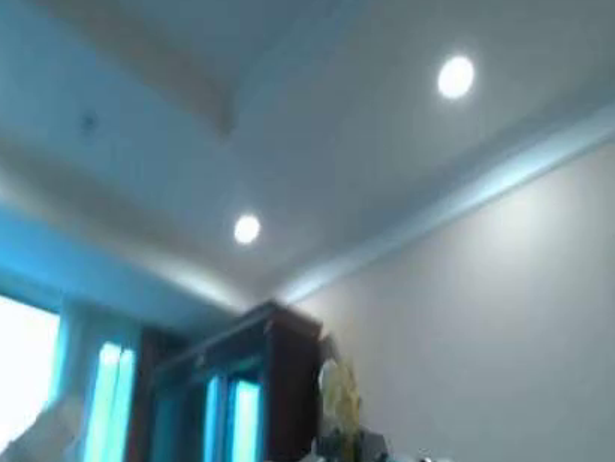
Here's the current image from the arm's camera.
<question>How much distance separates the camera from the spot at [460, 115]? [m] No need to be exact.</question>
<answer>Depth: 2.3 metres.</answer>
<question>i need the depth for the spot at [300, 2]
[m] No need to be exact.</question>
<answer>Somewhere near 2.1 metres.</answer>
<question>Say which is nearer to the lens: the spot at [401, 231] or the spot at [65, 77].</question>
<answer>The spot at [65, 77] is closer to the camera.</answer>
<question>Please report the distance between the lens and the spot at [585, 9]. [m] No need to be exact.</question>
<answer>I'd estimate 1.9 metres.</answer>
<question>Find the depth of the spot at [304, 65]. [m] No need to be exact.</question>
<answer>2.2 metres from the camera.</answer>
